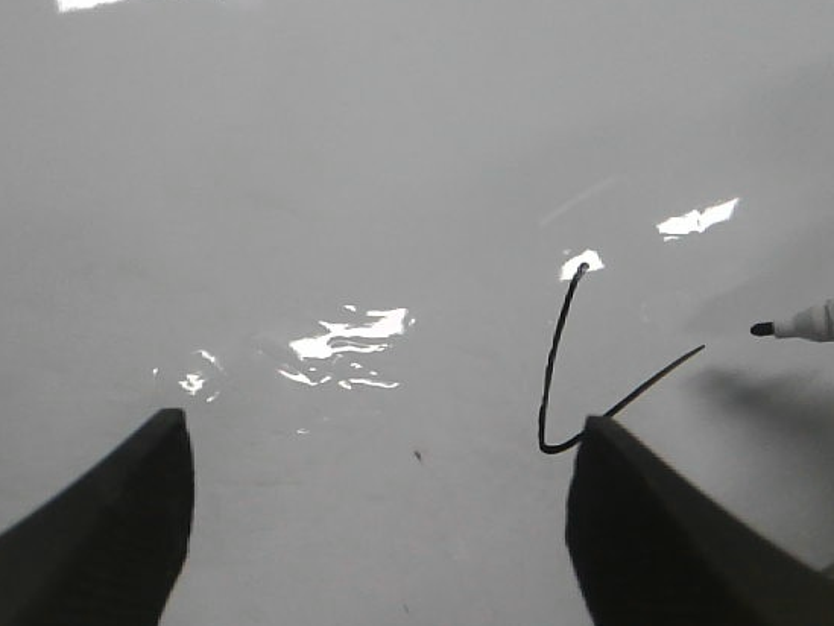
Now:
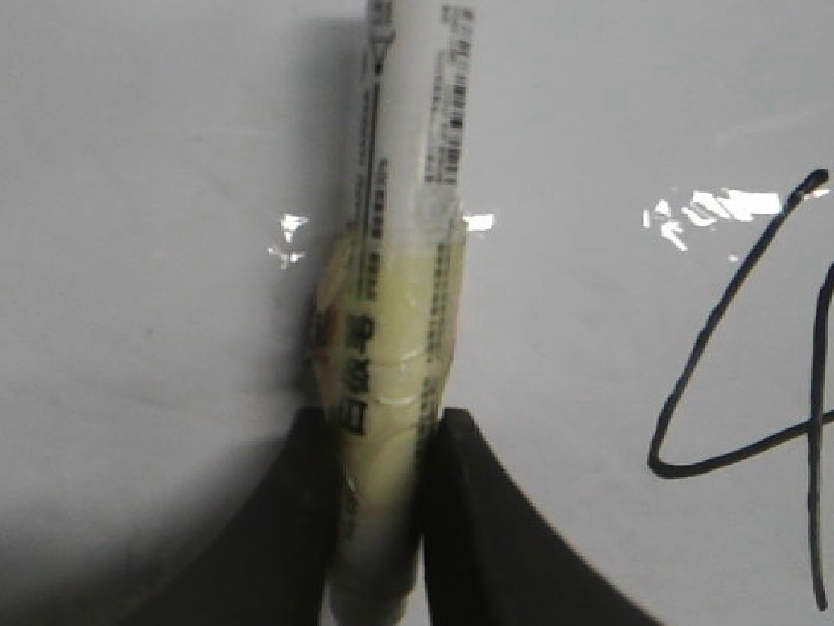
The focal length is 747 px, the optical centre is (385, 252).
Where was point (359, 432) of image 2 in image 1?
moved
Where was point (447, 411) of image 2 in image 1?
on the gripper
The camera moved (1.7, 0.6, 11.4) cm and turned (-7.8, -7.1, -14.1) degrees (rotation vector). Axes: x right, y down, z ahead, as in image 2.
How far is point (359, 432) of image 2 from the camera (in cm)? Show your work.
Same point in image 1: it moved, so can't triangulate
Depth ≈ 10.2 cm
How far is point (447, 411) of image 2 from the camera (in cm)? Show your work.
Same point in image 1: it moves with the camera, so can't triangulate
Depth ≈ 11.3 cm
